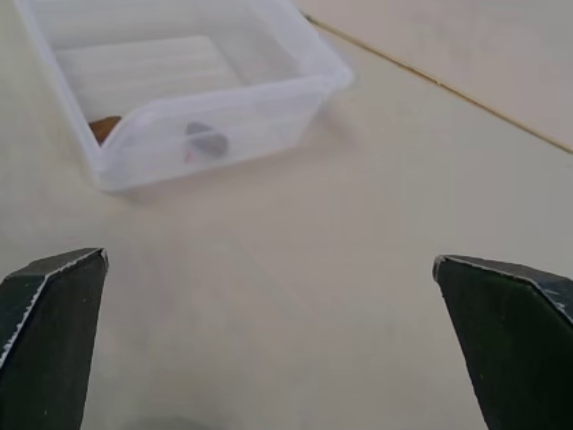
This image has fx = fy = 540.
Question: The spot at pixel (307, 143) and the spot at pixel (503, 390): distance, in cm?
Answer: It comes to 19.3 centimeters.

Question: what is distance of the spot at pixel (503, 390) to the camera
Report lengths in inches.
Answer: Estimated at 3.3 inches.

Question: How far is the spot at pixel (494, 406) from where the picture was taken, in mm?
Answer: It's roughly 88 millimeters from the lens.

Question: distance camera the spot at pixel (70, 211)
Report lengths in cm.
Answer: I'd estimate 19.8 centimeters.

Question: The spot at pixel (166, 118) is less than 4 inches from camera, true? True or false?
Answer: false

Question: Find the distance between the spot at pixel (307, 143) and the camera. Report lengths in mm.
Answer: Close to 266 millimeters.

